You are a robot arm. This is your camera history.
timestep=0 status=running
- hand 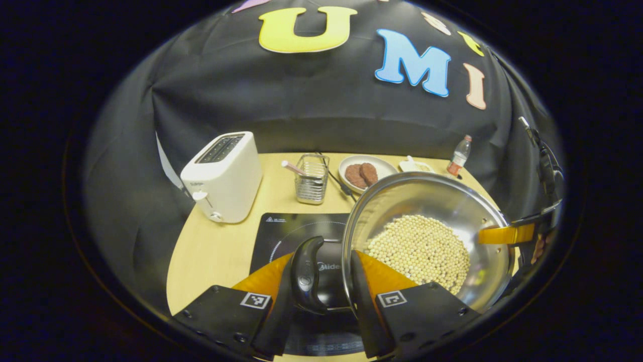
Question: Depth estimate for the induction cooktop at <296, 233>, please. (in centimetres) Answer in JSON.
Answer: {"result_cm": 29.7}

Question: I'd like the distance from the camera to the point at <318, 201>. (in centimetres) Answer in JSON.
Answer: {"result_cm": 42.2}

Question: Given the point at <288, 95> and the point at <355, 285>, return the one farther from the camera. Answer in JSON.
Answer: {"result": "point at <288, 95>"}

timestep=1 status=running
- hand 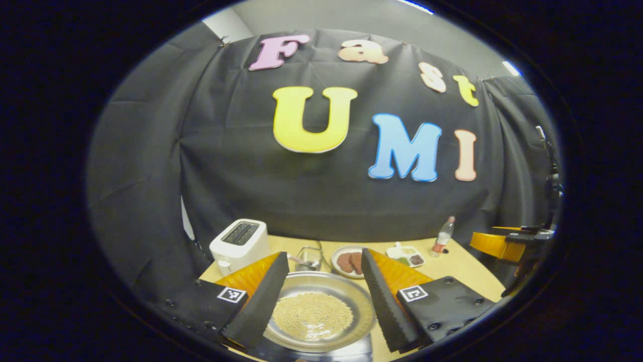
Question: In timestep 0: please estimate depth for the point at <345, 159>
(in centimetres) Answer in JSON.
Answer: {"result_cm": 56.6}

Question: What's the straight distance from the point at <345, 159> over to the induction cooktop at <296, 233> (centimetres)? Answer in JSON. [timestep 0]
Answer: {"result_cm": 36.5}

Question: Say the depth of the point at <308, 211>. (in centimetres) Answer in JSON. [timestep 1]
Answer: {"result_cm": 75.3}

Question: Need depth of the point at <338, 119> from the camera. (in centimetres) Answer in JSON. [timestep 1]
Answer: {"result_cm": 65.6}

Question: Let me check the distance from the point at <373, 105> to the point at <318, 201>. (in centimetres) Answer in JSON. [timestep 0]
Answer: {"result_cm": 43.6}

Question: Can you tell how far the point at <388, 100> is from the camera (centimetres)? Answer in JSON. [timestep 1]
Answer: {"result_cm": 65.3}

